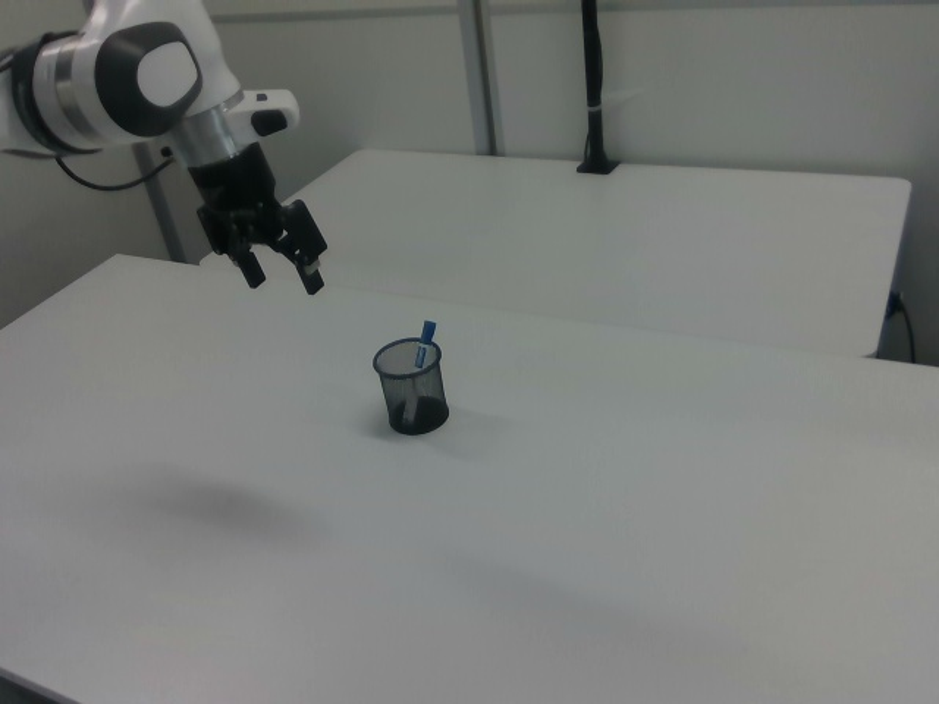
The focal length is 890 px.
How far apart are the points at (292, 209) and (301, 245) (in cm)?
3.8
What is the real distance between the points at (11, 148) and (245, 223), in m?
0.231
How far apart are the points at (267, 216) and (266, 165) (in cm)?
5.2
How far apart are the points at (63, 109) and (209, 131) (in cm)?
13.4
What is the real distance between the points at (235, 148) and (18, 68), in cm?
19.2
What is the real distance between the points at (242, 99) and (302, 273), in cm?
18.4
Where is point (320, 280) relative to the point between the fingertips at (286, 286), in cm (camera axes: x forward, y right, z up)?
-3.7, 4.4, 0.4
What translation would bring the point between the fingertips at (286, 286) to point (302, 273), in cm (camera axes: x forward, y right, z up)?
-5.0, 2.7, 1.0
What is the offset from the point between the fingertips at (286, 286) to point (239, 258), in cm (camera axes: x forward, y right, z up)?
0.2, -5.2, 3.1
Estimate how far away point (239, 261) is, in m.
0.986
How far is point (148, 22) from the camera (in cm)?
76.1
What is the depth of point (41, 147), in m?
0.785
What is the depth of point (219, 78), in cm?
83.3
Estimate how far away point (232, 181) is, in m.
0.874
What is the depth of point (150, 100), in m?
0.741
